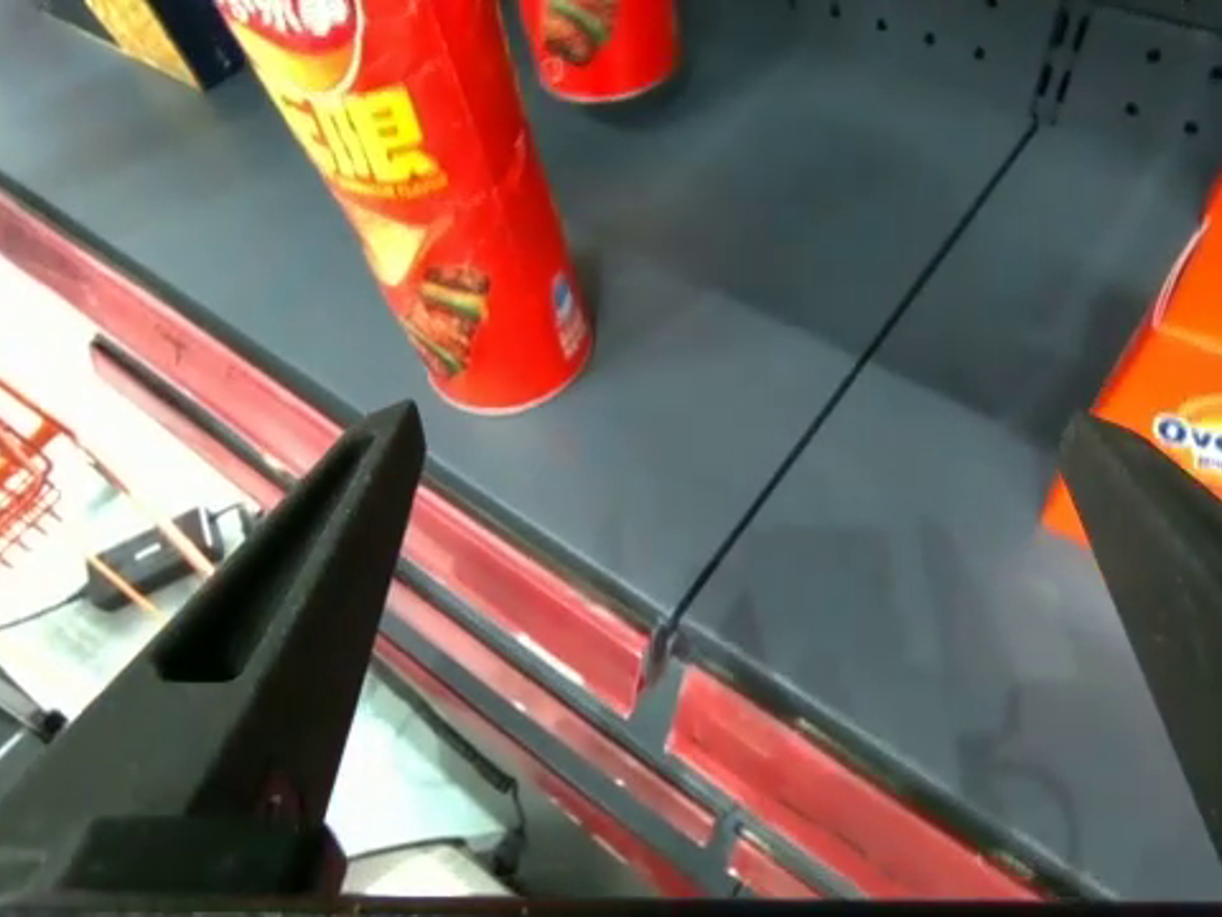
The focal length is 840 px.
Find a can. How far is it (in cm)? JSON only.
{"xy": [383, 72], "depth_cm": 20.1}
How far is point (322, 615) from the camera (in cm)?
8.8
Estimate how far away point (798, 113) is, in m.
0.405
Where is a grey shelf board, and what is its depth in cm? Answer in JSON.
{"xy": [770, 192], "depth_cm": 38.0}
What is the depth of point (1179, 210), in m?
0.352
